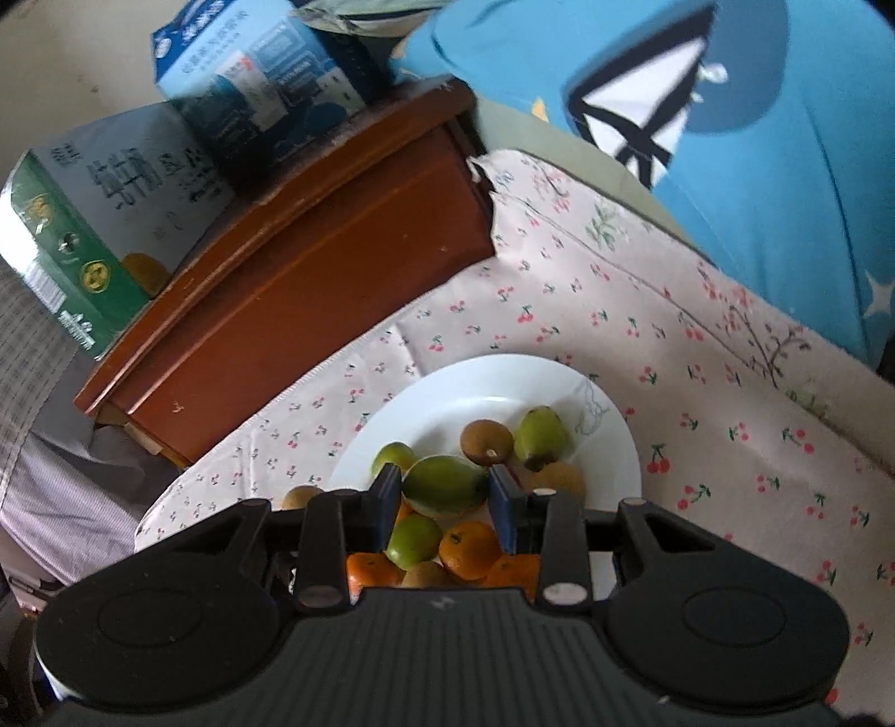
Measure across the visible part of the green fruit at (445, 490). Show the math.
Real span ≈ 2.2 cm
Edges: (445, 455), (445, 517)
Apparent span = 517 − 455 = 62 px
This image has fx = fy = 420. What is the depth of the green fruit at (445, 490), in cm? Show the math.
Distance = focal length × real span / apparent span = 420 × 2.2 / 62 = 14.9 cm
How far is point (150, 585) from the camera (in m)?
0.05
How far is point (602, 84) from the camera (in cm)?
13.2
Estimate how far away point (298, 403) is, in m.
0.39
